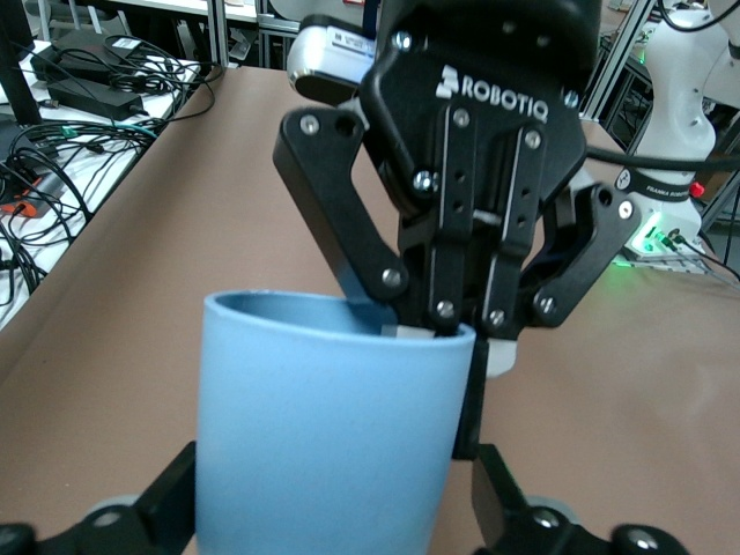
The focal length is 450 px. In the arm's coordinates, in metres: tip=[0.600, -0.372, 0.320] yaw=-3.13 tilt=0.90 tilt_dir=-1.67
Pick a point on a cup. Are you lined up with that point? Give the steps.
Cup: at (327, 415)
Spot straight below the gripper: (345, 451)
Offset right in the image ≈ -0.008 m
Offset up in the image ≈ -0.016 m, ignoring height (the point only appears above the landing spot because of the viewpoint)
Image right, in the arm's axes = (cos(yaw), sin(yaw)) = (cos(-3.13), sin(-3.13)) = (-1.000, -0.012)
Image up, in the arm's axes = (-sin(yaw), cos(yaw)) = (0.012, -1.000)
Move = offset right × image right + offset up × image up = -0.008 × (-1.000, -0.012) + (-0.016) × (0.012, -1.000) = (0.008, 0.016) m
Target = tip + move = (0.600, -0.372) + (0.008, 0.016) = (0.608, -0.356) m
Distance to move = √(0.008² + 0.016²) = 0.018 m
Lined up (within 0.02 m)? 0.018 < 0.02, so yes
